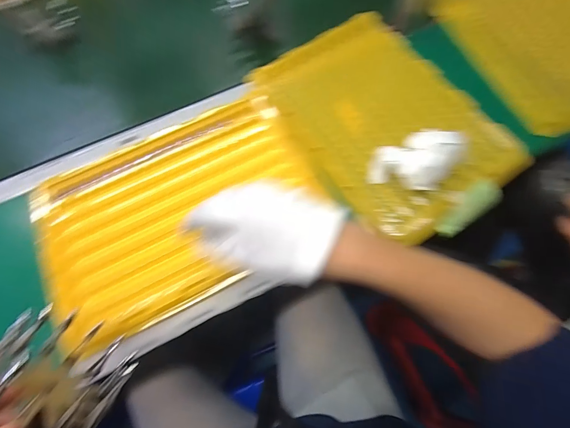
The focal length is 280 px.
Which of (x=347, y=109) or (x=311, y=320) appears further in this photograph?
(x=311, y=320)

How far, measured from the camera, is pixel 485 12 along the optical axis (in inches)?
19.87

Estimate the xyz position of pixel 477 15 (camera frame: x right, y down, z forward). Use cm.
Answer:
(34.6, -35.5, 50.7)

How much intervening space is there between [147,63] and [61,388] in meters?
0.880

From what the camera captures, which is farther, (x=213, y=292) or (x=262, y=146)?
(x=262, y=146)

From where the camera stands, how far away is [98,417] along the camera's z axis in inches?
9.09

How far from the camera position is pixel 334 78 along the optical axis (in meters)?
0.464

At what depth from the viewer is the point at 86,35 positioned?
2.212ft

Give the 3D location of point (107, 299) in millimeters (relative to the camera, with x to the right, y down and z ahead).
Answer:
(-215, 104, 344)

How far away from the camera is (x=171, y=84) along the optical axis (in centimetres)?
93.8

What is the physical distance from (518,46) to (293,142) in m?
0.426

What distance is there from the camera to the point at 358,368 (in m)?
0.486

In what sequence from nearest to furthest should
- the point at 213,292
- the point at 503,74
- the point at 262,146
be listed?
the point at 213,292
the point at 262,146
the point at 503,74

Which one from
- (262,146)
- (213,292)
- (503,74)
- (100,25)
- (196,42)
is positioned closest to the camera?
(213,292)

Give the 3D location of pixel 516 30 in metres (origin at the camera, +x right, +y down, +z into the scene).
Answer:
(0.399, -0.315, 0.486)

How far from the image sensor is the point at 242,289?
14.35 inches

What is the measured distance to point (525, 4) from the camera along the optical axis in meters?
0.490

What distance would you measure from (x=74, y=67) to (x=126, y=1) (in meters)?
0.246

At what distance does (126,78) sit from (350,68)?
678 millimetres

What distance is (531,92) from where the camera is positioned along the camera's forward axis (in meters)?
0.462

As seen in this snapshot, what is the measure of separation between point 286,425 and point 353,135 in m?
0.462

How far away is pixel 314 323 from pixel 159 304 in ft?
0.998

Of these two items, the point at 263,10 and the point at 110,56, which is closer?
the point at 263,10
